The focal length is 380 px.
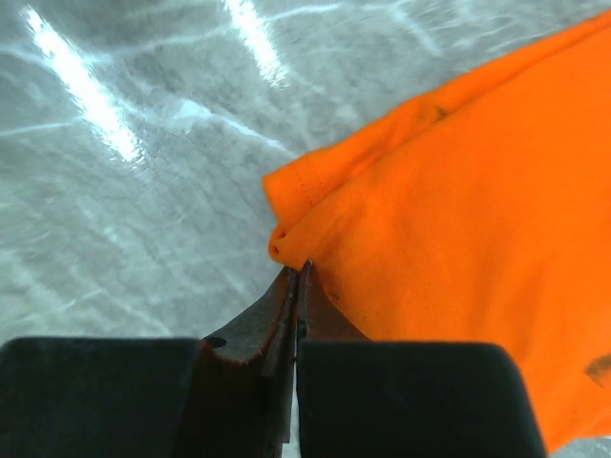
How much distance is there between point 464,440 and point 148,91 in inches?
6.22

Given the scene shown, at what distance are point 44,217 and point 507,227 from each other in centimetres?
19.8

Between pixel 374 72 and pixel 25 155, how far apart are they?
0.478 ft

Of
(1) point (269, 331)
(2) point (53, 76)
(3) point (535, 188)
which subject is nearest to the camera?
(1) point (269, 331)

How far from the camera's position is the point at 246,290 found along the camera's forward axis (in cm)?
17.7

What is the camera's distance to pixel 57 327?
168 mm

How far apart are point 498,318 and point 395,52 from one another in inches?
5.03

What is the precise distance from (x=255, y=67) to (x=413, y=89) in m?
0.069

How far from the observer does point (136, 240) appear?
0.163m

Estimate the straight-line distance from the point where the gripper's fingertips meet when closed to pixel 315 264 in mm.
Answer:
9

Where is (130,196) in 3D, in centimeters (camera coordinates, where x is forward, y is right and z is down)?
(15.7, -7.7, -1.3)

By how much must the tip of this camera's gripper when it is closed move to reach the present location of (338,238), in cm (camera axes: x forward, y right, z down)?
(0.6, 1.6, -1.4)

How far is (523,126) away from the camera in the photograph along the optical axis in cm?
15.7

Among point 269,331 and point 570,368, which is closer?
point 269,331

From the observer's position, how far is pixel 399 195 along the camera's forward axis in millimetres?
157

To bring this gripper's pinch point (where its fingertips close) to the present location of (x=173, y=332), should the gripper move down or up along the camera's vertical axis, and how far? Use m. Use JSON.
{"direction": "down", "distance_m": 0.032}

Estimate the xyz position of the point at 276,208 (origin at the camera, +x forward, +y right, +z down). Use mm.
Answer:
(157, -15, -8)

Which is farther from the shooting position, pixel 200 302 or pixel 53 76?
pixel 200 302

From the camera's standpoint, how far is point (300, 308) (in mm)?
99

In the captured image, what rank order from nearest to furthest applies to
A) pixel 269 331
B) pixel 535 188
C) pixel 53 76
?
pixel 269 331 < pixel 53 76 < pixel 535 188

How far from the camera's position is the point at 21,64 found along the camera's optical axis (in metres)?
0.139

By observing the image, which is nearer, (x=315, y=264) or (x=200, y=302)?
(x=315, y=264)

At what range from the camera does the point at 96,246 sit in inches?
6.34

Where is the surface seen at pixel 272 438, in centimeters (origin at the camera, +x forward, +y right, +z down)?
(7.4, -0.8, 4.2)

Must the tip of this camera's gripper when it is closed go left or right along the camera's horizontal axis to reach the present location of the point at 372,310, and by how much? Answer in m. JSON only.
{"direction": "right", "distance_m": 0.032}

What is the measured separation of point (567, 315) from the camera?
0.176 metres

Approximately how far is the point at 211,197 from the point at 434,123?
0.099 metres
